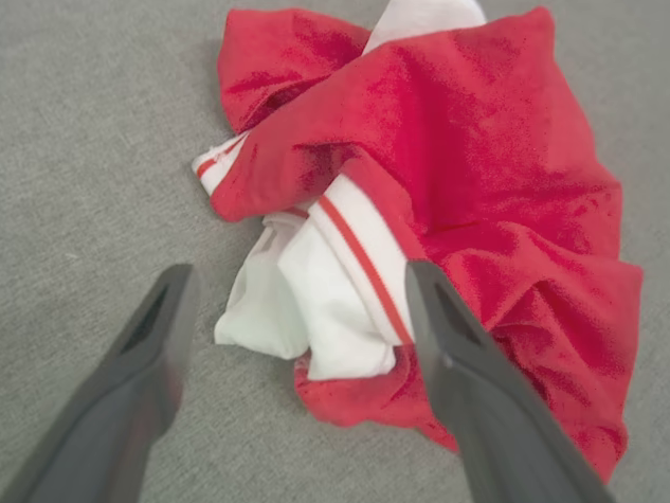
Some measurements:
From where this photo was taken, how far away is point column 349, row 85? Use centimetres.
Maybe 19.2 centimetres.
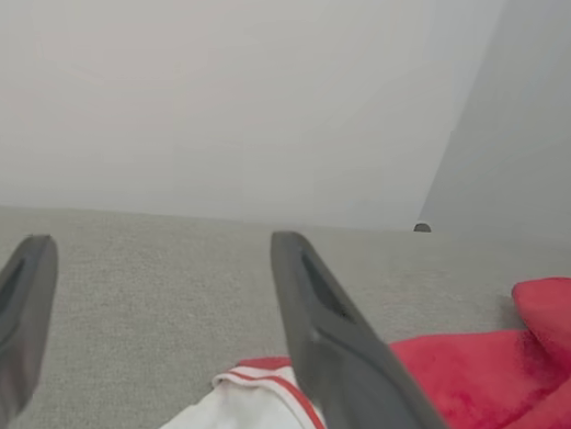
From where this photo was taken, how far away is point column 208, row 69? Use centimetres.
Maybe 65.1 centimetres.
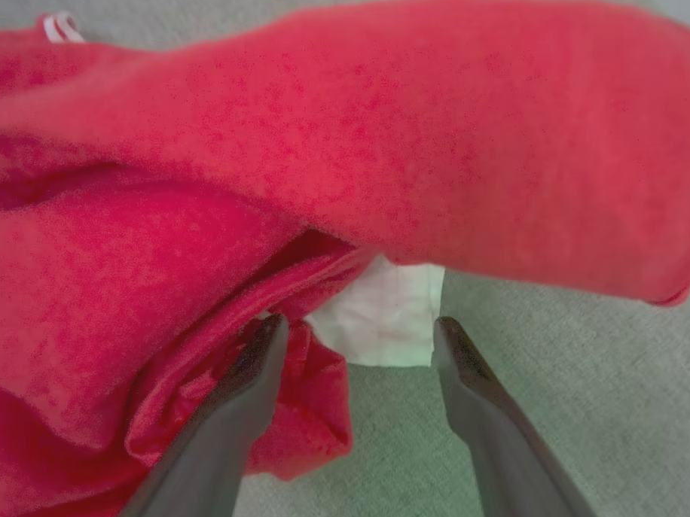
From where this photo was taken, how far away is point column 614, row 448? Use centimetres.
Maybe 14.6 centimetres.
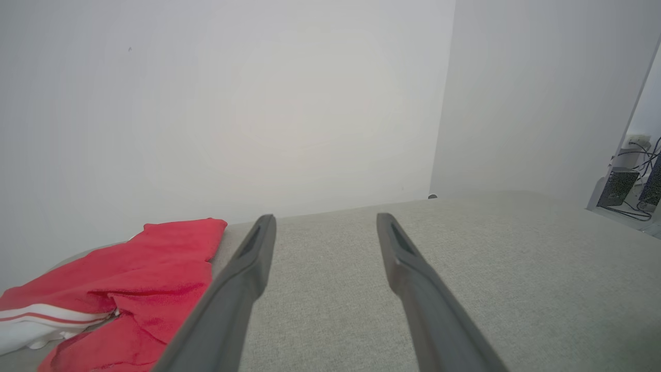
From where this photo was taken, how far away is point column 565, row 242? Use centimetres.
Maybe 40.2 centimetres.
